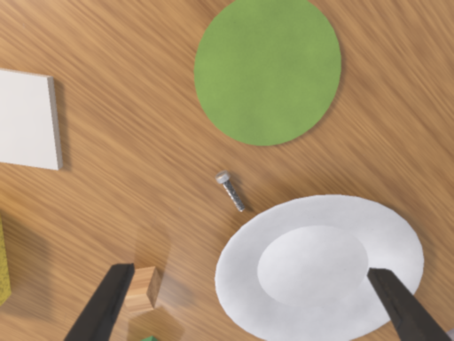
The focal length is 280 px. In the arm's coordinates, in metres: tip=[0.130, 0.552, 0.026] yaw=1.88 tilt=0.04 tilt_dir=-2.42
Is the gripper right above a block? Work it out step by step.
Block: at (143, 290)
Going straight down, the gripper lands at: (241, 147)
Error right in the image ≈ -0.080 m
Error up in the image ≈ -0.123 m
Image right, in the arm's axes = (cos(yaw), sin(yaw)) = (cos(1.88), sin(1.88)) = (-0.304, 0.953)
Image up, in the arm's axes = (-sin(yaw), cos(yaw)) = (-0.953, -0.304)
Move = error right × image right + error up × image up = -0.080 × (-0.304, 0.953) + (-0.123) × (-0.953, -0.304) = (0.142, -0.039) m
Target = tip + move = (0.130, 0.552) + (0.142, -0.039) = (0.272, 0.513) m
Length of the move = √(0.142² + (-0.039)²) = 0.147 m
Lined up (within 0.02 m)? 0.147 ≥ 0.02, so no
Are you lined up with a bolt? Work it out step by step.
Bolt: at (230, 188)
Going straight down, the gripper lands at: (241, 147)
Error right in the image ≈ -0.008 m
Error up in the image ≈ -0.031 m
Image right, in the arm's axes = (cos(yaw), sin(yaw)) = (cos(1.88), sin(1.88)) = (-0.304, 0.953)
Image up, in the arm's axes = (-sin(yaw), cos(yaw)) = (-0.953, -0.304)
Move = error right × image right + error up × image up = -0.008 × (-0.304, 0.953) + (-0.031) × (-0.953, -0.304) = (0.032, 0.002) m
Target = tip + move = (0.130, 0.552) + (0.032, 0.002) = (0.162, 0.554) m
Length of the move = √(0.032² + 0.002²) = 0.032 m
Lined up (within 0.02 m)? 0.032 ≥ 0.02, so no
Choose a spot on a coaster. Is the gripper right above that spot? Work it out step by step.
Coaster: at (267, 69)
Going straight down, the gripper lands at: (241, 147)
Error right in the image ≈ 0.015 m
Error up in the image ≈ 0.057 m
Image right, in the arm's axes = (cos(yaw), sin(yaw)) = (cos(1.88), sin(1.88)) = (-0.304, 0.953)
Image up, in the arm's axes = (-sin(yaw), cos(yaw)) = (-0.953, -0.304)
Move = error right × image right + error up × image up = 0.015 × (-0.304, 0.953) + 0.057 × (-0.953, -0.304) = (-0.059, -0.003) m
Target = tip + move = (0.130, 0.552) + (-0.059, -0.003) = (0.071, 0.549) m
Length of the move = √((-0.059)² + (-0.003)²) = 0.059 m
Lined up (within 0.02 m)? 0.059 ≥ 0.02, so no
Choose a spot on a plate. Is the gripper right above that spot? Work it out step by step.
Plate: at (315, 268)
Going straight down, the gripper lands at: (241, 147)
Error right in the image ≈ 0.074 m
Error up in the image ≈ -0.116 m
Image right, in the arm's axes = (cos(yaw), sin(yaw)) = (cos(1.88), sin(1.88)) = (-0.304, 0.953)
Image up, in the arm's axes = (-sin(yaw), cos(yaw)) = (-0.953, -0.304)
Move = error right × image right + error up × image up = 0.074 × (-0.304, 0.953) + (-0.116) × (-0.953, -0.304) = (0.088, 0.106) m
Target = tip + move = (0.130, 0.552) + (0.088, 0.106) = (0.218, 0.658) m
Length of the move = √(0.088² + 0.106²) = 0.138 m
Lined up (within 0.02 m)? 0.138 ≥ 0.02, so no
